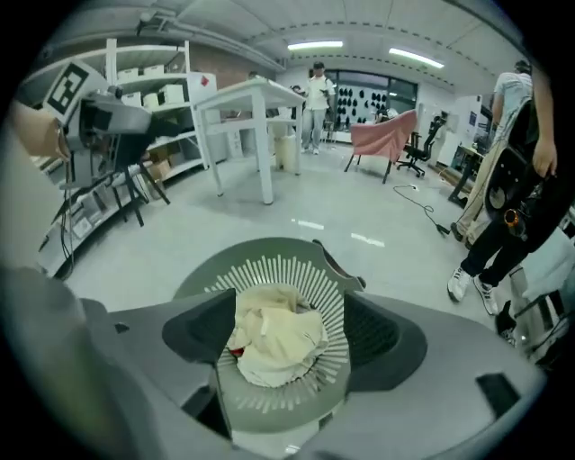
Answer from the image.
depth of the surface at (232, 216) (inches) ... 34.7
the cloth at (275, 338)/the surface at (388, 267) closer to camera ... cloth at (275, 338)
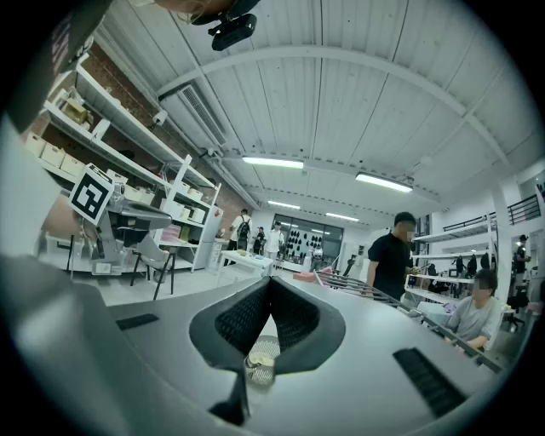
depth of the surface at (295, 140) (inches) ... 83.4
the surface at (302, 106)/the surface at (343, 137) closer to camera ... surface at (302, 106)
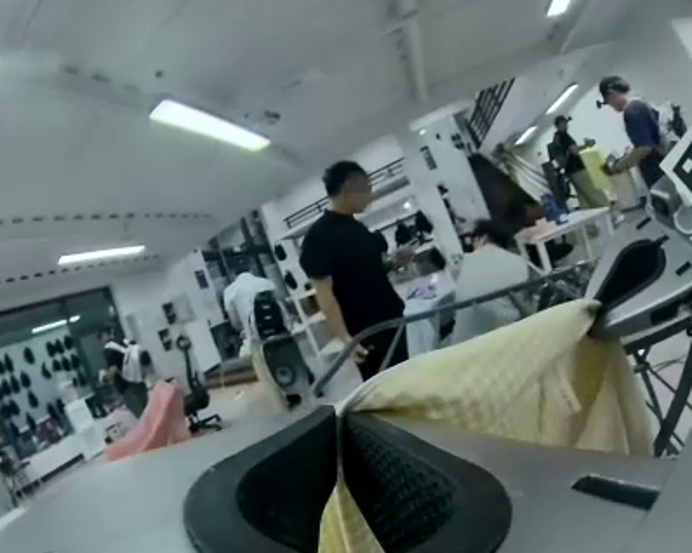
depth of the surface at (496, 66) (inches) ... 102.2
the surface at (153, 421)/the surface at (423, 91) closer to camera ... surface at (153, 421)
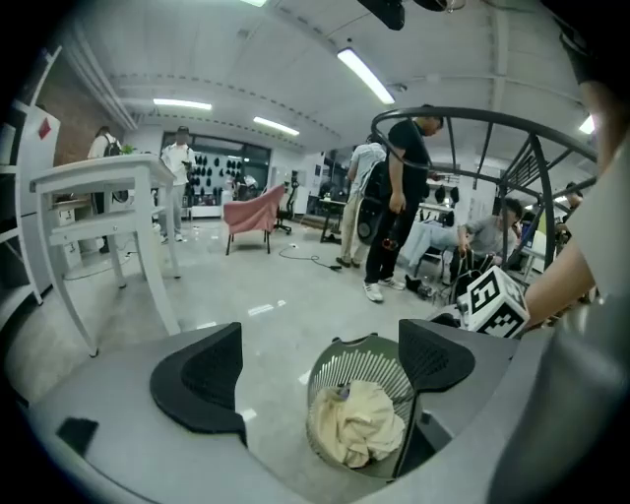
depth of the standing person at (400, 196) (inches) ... 34.4
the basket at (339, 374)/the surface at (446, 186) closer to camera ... basket at (339, 374)
